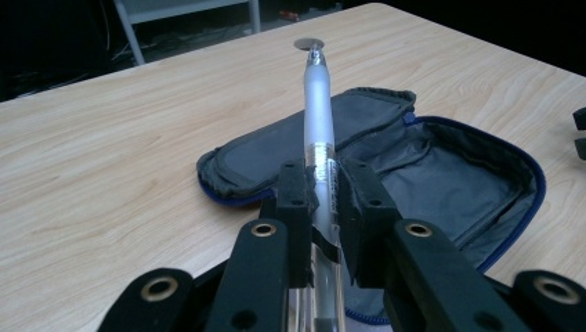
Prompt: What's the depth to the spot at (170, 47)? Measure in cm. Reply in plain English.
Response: The range from the camera to the spot at (170, 47) is 182.0 cm.

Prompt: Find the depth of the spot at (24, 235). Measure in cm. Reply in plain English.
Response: The camera is separated from the spot at (24, 235) by 24.0 cm.

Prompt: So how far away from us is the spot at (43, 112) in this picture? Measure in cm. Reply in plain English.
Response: Measured from the camera, the spot at (43, 112) is 35.8 cm away.

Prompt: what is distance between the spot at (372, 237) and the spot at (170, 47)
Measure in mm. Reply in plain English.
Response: The spot at (372, 237) and the spot at (170, 47) sit about 2043 mm from each other.

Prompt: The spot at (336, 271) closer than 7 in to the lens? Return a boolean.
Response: true

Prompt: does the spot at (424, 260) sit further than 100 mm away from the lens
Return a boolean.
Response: false

